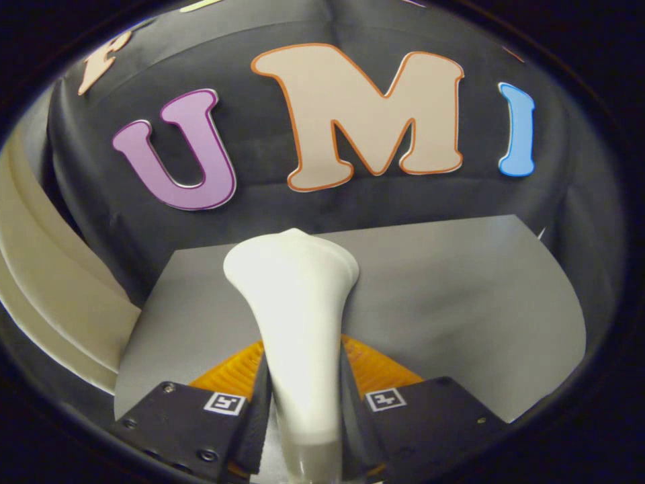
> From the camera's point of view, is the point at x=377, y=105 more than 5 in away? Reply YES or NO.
YES
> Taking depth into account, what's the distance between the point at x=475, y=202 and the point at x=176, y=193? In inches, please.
That's roughly 25.1 in.
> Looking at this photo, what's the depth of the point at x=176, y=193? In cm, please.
I'd say 35.4 cm.
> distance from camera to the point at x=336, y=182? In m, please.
It's 0.365 m away.
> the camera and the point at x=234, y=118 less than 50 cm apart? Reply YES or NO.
YES
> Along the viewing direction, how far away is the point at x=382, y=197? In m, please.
That's 0.389 m.
